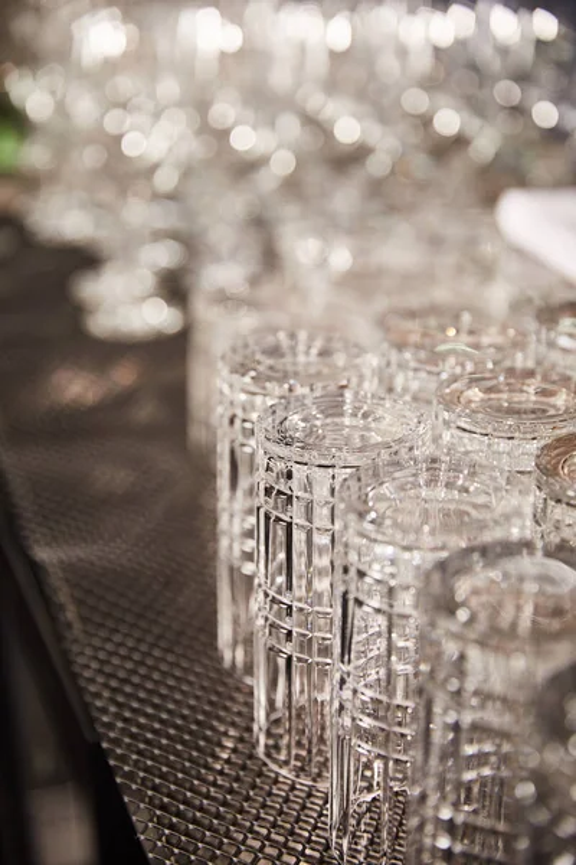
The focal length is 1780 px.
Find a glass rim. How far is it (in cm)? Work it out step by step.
Location: (415, 473)
Endpoints: (342, 502), (511, 496)
Apparent size = sqrt((511 - 342)^2 + (502 - 496)^2) = 169 px
True size ≈ 6.3 cm
Distance from the camera = focal length * true size / apparent size = 1780 * 6.3 / 169 = 66.4 cm
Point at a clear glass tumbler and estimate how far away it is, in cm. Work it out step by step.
Location: (388, 629)
Endpoints: (342, 859), (428, 456)
Apparent size = sqrt((428 - 342)^2 + (859 - 456)^2) = 412 px
True size ≈ 15.2 cm
Distance from the camera = focal length * true size / apparent size = 1780 * 15.2 / 412 = 65.7 cm
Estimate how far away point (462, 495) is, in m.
0.658
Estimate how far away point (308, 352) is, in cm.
84.1
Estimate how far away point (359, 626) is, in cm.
65.2
